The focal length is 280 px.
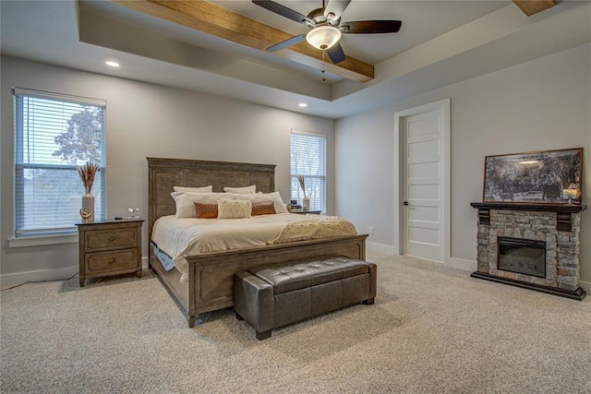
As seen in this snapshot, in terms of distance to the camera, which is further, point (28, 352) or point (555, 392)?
point (28, 352)

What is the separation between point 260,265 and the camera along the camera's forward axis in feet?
8.94

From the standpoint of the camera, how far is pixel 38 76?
3574mm

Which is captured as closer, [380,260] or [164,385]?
[164,385]

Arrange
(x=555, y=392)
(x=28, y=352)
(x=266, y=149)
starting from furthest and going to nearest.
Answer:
(x=266, y=149)
(x=28, y=352)
(x=555, y=392)

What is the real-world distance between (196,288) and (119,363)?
70cm

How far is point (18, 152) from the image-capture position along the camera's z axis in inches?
137

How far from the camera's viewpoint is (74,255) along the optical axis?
3793 millimetres

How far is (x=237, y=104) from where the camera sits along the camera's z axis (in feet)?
16.6

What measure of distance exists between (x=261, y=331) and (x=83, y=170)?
324cm

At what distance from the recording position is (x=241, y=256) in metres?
2.60

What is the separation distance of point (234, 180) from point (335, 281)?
2986 millimetres

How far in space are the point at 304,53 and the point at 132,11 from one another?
6.40 feet

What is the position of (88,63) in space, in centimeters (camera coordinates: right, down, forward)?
(-266, -172, 359)

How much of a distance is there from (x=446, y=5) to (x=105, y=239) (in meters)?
4.73

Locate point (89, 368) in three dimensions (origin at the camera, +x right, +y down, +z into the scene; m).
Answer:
(-1.36, 1.13, 1.84)

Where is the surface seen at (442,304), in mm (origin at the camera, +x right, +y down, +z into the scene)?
(1511, 1109, 2863)

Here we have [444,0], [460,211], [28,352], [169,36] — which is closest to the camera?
[28,352]

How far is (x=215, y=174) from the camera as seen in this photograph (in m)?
4.77

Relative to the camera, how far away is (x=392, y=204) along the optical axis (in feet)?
17.3

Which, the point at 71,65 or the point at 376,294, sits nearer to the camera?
the point at 376,294

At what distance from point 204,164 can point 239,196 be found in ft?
2.94

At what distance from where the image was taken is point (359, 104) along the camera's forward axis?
5.36 meters
